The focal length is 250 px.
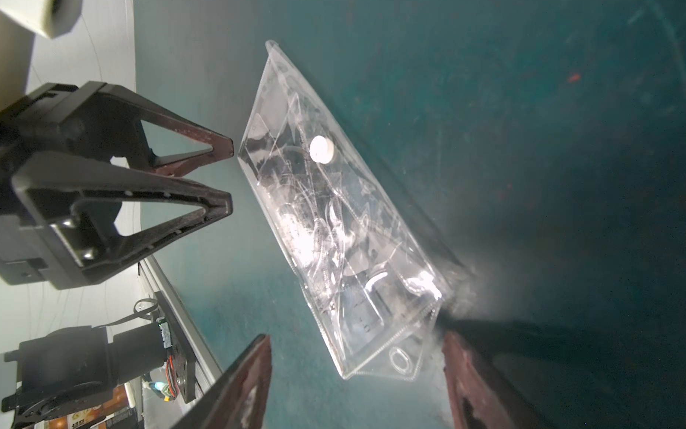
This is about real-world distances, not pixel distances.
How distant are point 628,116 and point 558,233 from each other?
0.105 feet

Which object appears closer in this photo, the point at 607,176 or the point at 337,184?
the point at 607,176

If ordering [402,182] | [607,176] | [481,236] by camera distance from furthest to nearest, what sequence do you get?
[402,182] → [481,236] → [607,176]

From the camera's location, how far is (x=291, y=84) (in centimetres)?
15.8

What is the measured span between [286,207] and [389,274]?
0.087m

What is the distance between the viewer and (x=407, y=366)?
0.367 ft

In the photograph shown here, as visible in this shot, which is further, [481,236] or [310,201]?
[310,201]

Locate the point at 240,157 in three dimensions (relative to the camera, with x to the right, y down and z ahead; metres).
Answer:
(-0.086, -0.045, 0.214)

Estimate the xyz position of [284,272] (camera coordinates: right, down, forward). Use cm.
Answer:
(-4.1, 3.8, 17.8)

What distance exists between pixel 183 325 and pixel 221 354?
0.413ft

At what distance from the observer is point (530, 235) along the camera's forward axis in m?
0.076

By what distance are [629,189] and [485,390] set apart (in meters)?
0.062

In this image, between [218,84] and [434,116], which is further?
[218,84]

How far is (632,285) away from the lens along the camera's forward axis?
0.204 feet

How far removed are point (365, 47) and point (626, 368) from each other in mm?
139

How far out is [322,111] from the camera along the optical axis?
0.140m

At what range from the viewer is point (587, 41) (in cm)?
6.4

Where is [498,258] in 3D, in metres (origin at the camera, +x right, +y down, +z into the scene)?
(0.053, 0.014, 0.083)

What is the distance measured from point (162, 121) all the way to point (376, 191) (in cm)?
14.4

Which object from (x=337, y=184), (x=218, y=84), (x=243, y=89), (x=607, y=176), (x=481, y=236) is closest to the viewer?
(x=607, y=176)

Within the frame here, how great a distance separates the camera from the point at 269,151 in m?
0.182

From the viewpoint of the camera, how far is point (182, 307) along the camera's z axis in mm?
387

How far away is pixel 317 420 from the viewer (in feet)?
0.531
